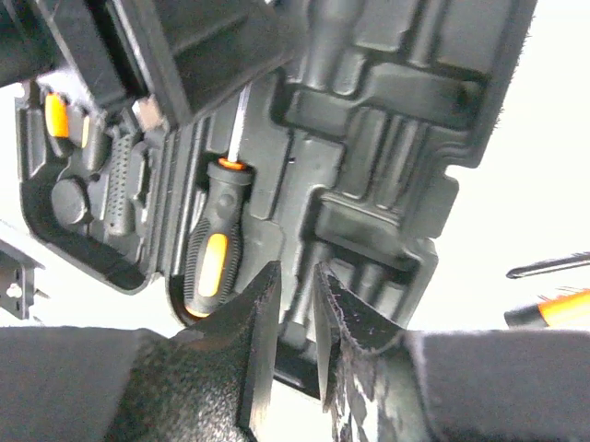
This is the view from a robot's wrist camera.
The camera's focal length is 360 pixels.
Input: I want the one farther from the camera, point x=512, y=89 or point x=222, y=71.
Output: Point x=512, y=89.
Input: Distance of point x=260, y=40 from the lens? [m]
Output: 0.149 m.
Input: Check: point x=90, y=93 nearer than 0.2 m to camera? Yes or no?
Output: Yes.
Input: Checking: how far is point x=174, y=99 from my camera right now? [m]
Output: 0.116 m.
